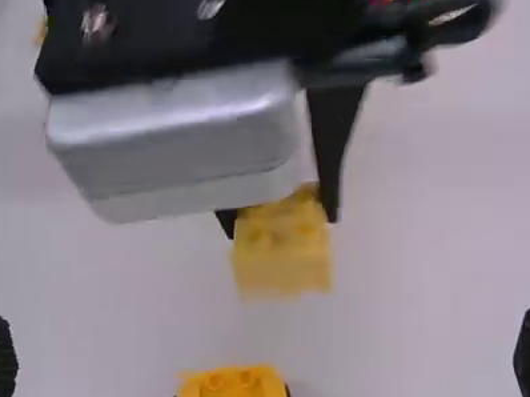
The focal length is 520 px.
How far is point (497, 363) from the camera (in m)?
0.303
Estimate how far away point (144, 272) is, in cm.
34.0
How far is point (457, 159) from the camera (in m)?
0.414
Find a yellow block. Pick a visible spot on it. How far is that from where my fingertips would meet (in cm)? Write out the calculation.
Where the fingertips would meet: pixel (263, 341), depth ≈ 9.5 cm
Yellow block: pixel (280, 253), depth ≈ 17.4 cm
Forward = object depth - fingertip depth = 17.4 - 9.5 = 7.9 cm
Right of the fingertips ≈ 0.6 cm
Down from the fingertips ≈ 0.0 cm
Distance = √(forward² + right² + down²) = √(7.9² + 0.6² + 0.0²) = 7.9 cm
